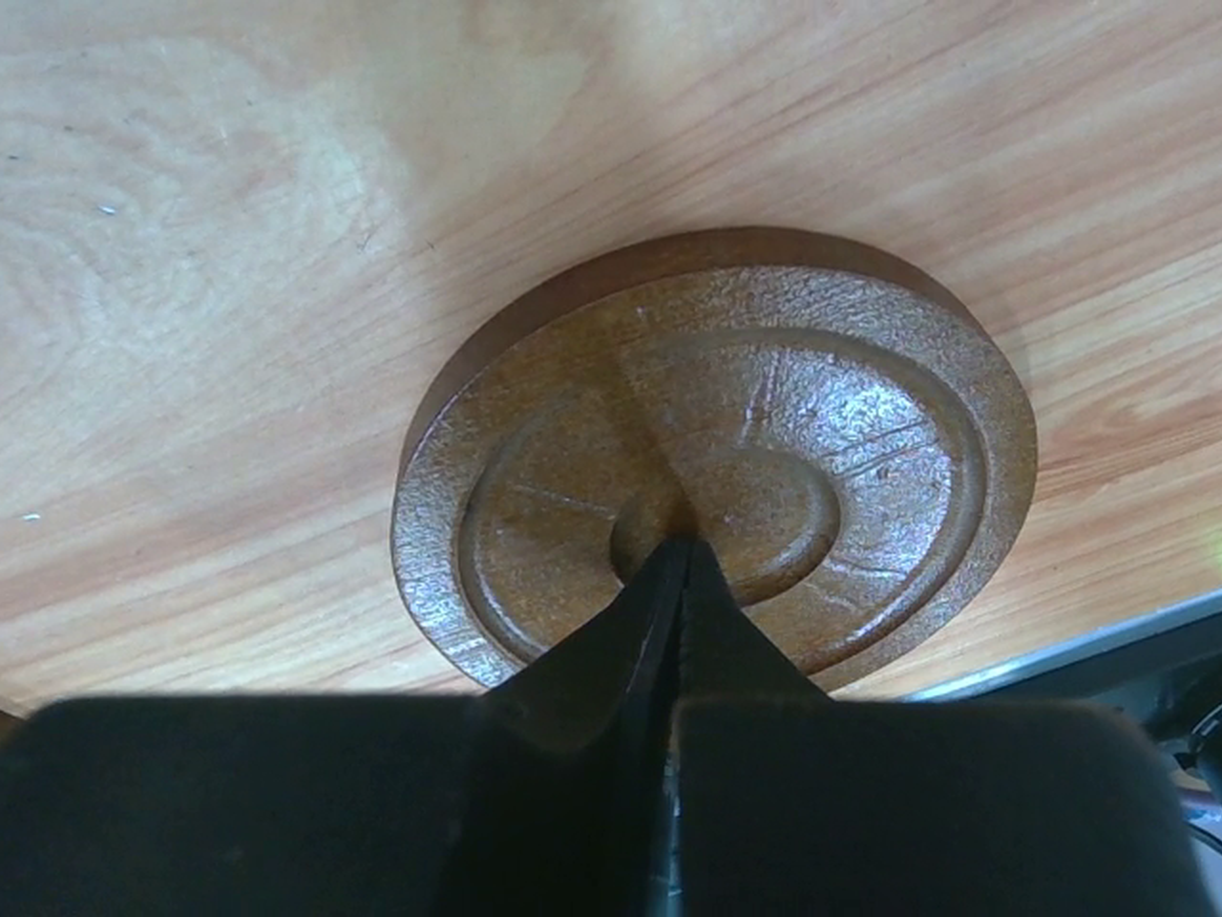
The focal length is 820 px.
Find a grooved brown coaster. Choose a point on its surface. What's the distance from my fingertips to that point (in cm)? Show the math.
Where the fingertips would meet: at (682, 562), depth: about 14.9 cm
Grooved brown coaster: at (741, 386), depth: about 12.2 cm
Forward = object depth - fingertip depth = 12.2 - 14.9 = -2.7 cm
Right of the fingertips: about 1.0 cm
Down from the fingertips: about -2.9 cm
Straight-line distance = sqrt(forward^2 + right^2 + down^2) = sqrt((-2.7)^2 + 1.0^2 + (-2.9)^2) = 4.1 cm
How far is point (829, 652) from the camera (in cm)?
16.8
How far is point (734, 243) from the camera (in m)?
0.111
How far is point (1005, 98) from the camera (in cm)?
10.8
